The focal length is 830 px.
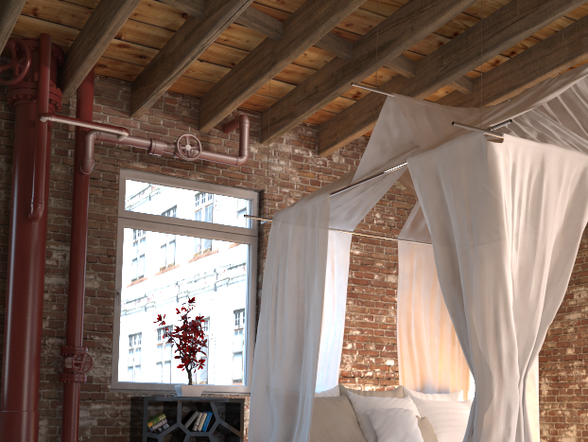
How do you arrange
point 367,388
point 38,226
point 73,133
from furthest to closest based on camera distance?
point 367,388 → point 73,133 → point 38,226

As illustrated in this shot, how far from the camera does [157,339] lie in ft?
22.4

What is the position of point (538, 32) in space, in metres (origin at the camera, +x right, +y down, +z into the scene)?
(1.76, -1.35, 6.20)

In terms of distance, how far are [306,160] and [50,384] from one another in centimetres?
303

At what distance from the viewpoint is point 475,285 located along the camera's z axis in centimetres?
401

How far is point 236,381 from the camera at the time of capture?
23.3 feet

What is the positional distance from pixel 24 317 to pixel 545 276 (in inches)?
145

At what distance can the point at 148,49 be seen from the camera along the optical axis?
6517 mm

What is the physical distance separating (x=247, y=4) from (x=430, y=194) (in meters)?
1.80

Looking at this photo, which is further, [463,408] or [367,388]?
[367,388]

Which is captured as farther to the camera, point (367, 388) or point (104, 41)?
point (367, 388)

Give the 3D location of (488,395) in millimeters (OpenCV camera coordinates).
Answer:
(929, 823, 3872)

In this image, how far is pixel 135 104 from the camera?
690 cm

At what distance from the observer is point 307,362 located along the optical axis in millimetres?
5239

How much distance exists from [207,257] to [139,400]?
4.66 feet

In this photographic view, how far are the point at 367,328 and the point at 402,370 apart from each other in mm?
1426

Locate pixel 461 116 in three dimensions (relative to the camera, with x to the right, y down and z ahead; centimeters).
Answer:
(100, -61, 506)

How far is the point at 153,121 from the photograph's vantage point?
7.09m

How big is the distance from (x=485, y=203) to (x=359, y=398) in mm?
2289

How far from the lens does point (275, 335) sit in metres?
5.58

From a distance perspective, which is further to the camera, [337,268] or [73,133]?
[73,133]

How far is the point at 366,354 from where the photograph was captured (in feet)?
25.2

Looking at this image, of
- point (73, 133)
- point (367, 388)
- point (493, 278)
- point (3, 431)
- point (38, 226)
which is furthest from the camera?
point (367, 388)
